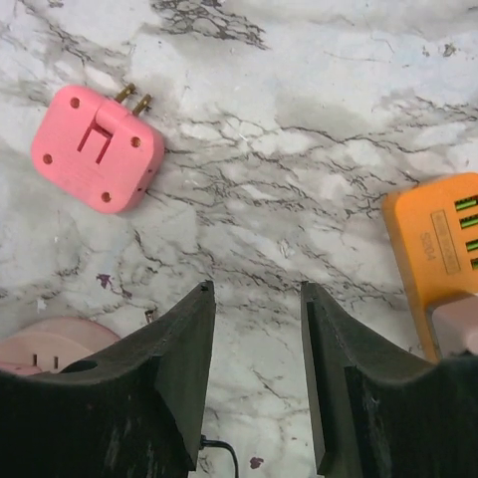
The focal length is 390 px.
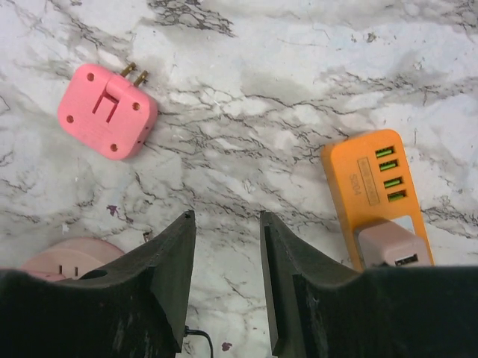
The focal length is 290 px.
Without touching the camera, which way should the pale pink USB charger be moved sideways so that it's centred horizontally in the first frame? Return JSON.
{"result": "right"}
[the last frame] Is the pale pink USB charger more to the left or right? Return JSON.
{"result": "left"}
